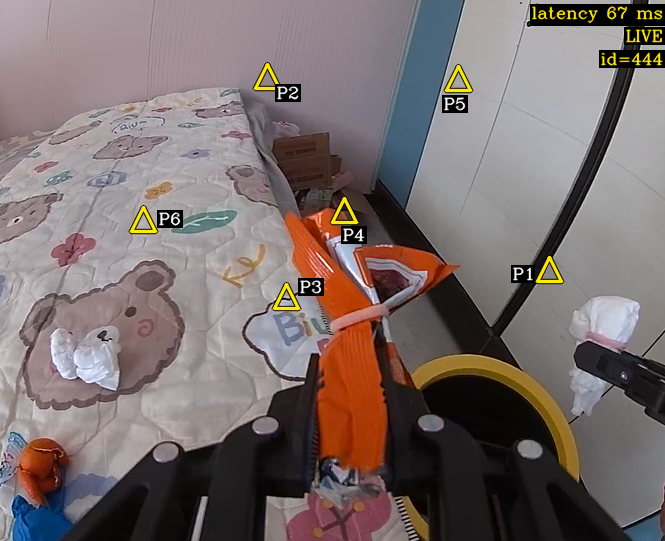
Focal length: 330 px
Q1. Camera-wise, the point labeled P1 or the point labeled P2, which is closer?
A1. point labeled P1

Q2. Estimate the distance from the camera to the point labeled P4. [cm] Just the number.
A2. 157.8

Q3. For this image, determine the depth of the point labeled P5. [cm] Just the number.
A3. 100.8

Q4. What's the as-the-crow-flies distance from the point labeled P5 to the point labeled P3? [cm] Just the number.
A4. 111.0

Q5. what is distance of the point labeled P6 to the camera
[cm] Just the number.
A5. 47.9

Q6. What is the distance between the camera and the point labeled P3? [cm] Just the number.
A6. 38.9

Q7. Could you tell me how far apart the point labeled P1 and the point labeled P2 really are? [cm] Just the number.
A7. 138.2

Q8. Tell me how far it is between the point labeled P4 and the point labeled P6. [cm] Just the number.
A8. 118.1

